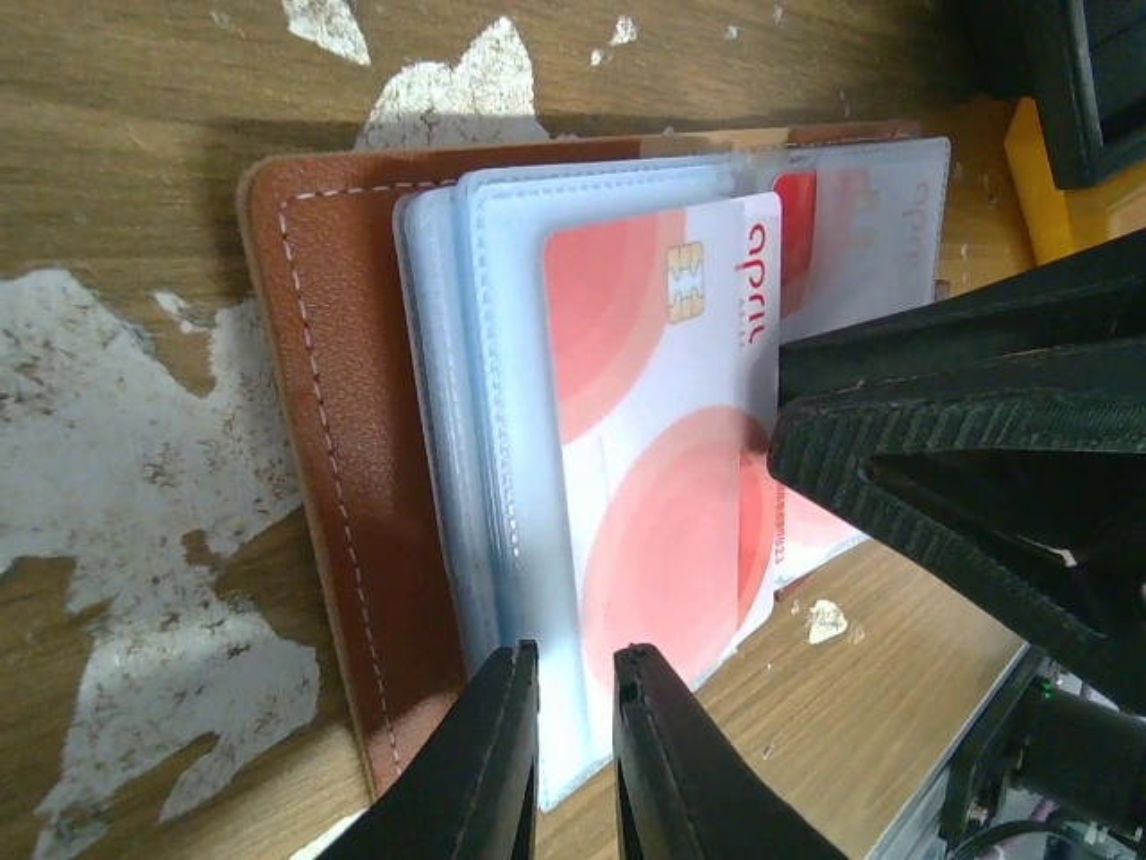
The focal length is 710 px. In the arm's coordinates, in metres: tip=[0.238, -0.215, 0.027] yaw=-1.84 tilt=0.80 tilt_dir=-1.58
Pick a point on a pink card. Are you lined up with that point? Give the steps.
Pink card: pixel (663, 296)
Spot straight below the gripper: (538, 667)
Gap right in the picture ≈ 0.024 m
Gap up in the picture ≈ 0.050 m
Picture right, in the arm's axes = (cos(yaw), sin(yaw)) = (cos(-1.84), sin(-1.84)) = (-0.266, -0.964)
Picture up, in the arm's axes = (-sin(yaw), cos(yaw)) = (0.964, -0.266)
Move = gap right * picture right + gap up * picture up = 0.024 * (-0.266, -0.964) + 0.050 * (0.964, -0.266) = (0.042, -0.036) m
Goal = tip + move = (0.238, -0.215) + (0.042, -0.036) = (0.280, -0.251) m
Length of the move = sqrt(0.042^2 + (-0.036)^2) = 0.055 m
Lined up (within 0.02 m)? 0.055 >= 0.02, so no
